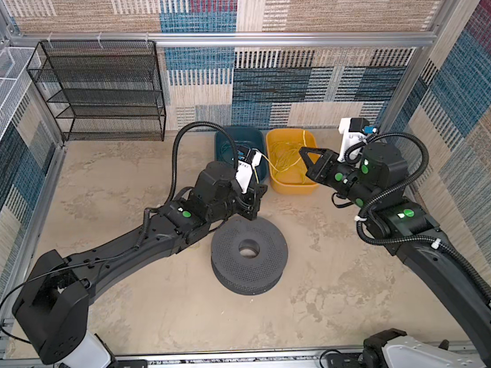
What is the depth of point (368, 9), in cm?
94.4
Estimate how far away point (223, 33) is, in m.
0.99
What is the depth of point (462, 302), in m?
0.45
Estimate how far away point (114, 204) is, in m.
1.05
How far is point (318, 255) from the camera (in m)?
0.94
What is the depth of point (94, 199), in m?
1.06
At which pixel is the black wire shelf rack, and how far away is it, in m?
(92, 90), 1.122 m
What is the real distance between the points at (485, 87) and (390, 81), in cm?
34.2
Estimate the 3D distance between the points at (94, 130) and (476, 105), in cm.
116.3
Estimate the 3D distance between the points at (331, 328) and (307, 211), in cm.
33.3
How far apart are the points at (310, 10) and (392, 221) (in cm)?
66.6
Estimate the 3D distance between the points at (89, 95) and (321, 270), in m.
0.91
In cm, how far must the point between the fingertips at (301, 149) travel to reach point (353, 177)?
14.5
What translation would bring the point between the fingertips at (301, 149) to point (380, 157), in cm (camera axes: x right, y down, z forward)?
7.3, 2.4, -19.9
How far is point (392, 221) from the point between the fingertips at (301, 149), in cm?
26.3
